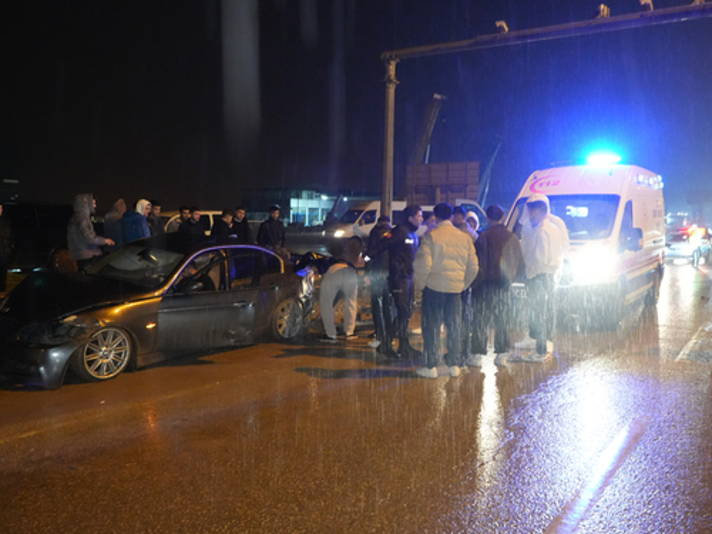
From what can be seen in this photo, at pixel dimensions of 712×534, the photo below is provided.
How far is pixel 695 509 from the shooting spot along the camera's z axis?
12.6 feet

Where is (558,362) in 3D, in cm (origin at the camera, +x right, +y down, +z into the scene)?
(237, 112, 781)

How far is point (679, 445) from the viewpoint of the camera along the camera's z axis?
4.94 metres

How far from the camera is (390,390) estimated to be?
642 cm

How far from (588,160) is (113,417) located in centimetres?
954

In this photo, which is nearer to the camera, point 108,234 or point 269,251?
point 269,251

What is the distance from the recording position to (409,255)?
768 centimetres

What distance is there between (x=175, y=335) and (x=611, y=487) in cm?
461

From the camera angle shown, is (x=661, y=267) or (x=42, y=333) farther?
(x=661, y=267)

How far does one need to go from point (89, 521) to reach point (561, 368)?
5.51 m

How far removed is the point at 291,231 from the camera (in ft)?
83.7

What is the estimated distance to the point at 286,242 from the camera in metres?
23.1

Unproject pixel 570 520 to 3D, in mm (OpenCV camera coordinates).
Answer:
(1179, 1397, 3677)

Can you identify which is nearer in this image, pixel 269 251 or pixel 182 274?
pixel 182 274

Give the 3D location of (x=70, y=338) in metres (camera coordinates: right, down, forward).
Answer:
(-2.72, 0.68, 6.13)

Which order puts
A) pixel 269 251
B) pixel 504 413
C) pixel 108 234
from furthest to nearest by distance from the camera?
1. pixel 108 234
2. pixel 269 251
3. pixel 504 413

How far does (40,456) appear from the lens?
4.44 meters

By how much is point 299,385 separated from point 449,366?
5.47 ft

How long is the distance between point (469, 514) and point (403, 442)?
1213 millimetres

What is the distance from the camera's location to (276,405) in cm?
583

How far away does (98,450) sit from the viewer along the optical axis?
4.57 m

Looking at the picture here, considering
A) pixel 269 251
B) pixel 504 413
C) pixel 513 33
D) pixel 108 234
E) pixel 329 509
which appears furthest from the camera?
pixel 513 33

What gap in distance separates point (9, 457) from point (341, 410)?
2.59 meters
